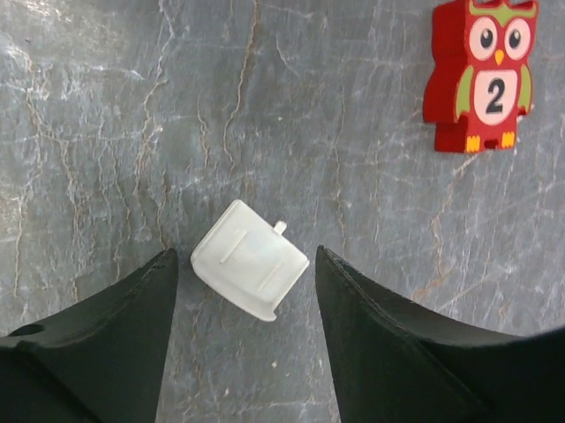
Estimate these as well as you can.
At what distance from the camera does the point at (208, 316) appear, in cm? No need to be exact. Approximately 16 centimetres.
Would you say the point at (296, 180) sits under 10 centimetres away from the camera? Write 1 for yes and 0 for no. 0
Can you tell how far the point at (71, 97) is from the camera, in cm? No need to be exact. 12 centimetres or so.
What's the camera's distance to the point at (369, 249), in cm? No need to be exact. The camera is 20 centimetres from the point at (369, 249).
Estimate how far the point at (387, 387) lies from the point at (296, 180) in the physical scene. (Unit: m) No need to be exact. Approximately 0.11 metres.
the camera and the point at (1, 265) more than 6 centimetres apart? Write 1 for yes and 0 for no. 1
